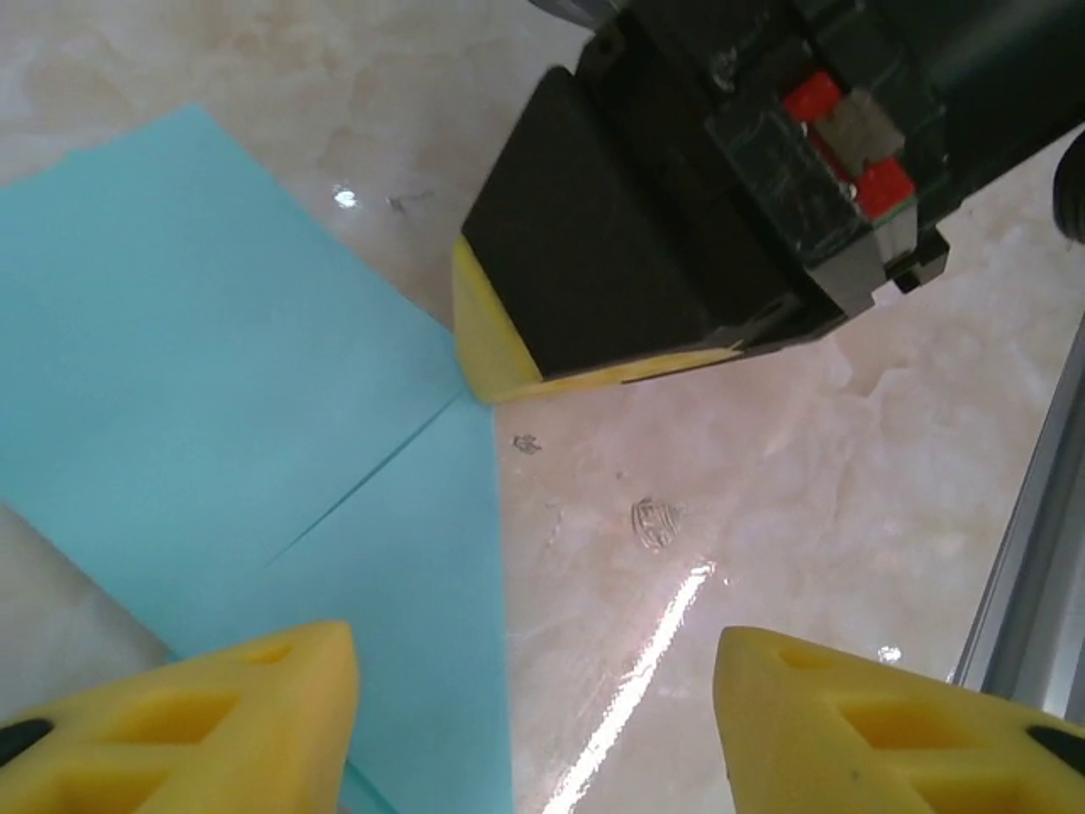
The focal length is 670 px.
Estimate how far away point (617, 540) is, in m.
0.18
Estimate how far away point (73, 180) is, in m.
0.17
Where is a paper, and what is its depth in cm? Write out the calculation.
Location: (246, 436)
Endpoints: (145, 621), (423, 313)
Size in the image = sqrt((423 - 145)^2 + (621 - 313)^2) = 415 px
Physical size: about 9.9 cm
Distance = focal length * physical size / size in the image = 670 * 9.9 / 415 = 16.0 cm
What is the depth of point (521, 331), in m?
0.13
